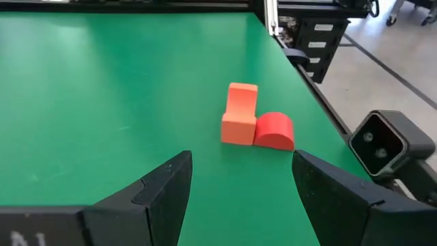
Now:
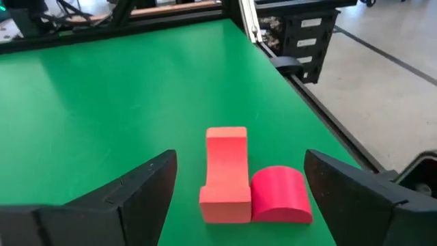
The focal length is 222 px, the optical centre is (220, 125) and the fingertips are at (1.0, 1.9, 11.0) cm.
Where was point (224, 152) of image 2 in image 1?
[240, 96]
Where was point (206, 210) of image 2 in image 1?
[224, 128]
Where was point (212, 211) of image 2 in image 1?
[228, 130]
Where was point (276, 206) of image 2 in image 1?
[271, 132]
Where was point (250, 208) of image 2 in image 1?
[254, 131]
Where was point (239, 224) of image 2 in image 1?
[244, 146]
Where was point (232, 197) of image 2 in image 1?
[243, 120]
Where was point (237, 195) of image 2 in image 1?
[246, 120]
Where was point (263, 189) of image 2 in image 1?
[264, 124]
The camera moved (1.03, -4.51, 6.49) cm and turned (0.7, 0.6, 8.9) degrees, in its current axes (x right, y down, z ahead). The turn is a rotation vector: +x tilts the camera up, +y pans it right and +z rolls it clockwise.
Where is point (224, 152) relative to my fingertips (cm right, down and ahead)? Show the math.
Match in image 1: (240, 96)
Lens distortion: small
Corrected for the turn = (240, 96) rotated by (-0.7, -0.6, -8.9) degrees = (233, 96)
Parallax in y = 96 - 152 = -56 px
Pixels from centre = 96 - 125 = -29 px
Depth = (focal length * move down - pixels from centre * move ahead) / parallax = (222 * (-4.51) - (-29) * 6.49) / (-56) = (-1001.22 - (-188.21)) / (-56) = -813.01 / (-56) = 14.5 cm
Right of the camera = (x - centre x) * depth / focal length = (224 - 220) * 14.5 / 222 = 0.3 cm
Down from the camera = (y - centre y) * depth / focal length = (152 - 125) * 14.5 / 222 = 1.8 cm
From the fingertips = (right, down, depth) - fingertips = (0.3, 1.8, 14.5) - (1.0, 1.9, 11.0) = (-0.7, -0.1, 3.5) cm
Would the fingertips close on that exact spot? no
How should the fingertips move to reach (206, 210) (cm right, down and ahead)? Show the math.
Match in image 1: (224, 128)
Lens distortion: small
Corrected for the turn = (224, 128) rotated by (-0.7, -0.6, -8.9) degrees = (222, 130)
Parallax in y = 130 - 210 = -80 px
Pixels from centre = 130 - 125 = 5 px
Depth = (focal length * move down - pixels from centre * move ahead) / parallax = (222 * (-4.51) - 5 * 6.49) / (-80) = (-1001.22 - 32.45) / (-80) = -1033.67 / (-80) = 12.9 cm
Right of the camera = (x - centre x) * depth / focal length = (206 - 220) * 12.9 / 222 = -0.8 cm
Down from the camera = (y - centre y) * depth / focal length = (210 - 125) * 12.9 / 222 = 4.9 cm
From the fingertips = (right, down, depth) - fingertips = (-0.8, 4.9, 12.9) - (1.0, 1.9, 11.0) = (-1.8, 3.0, 1.9) cm
Would the fingertips close on that exact spot? no
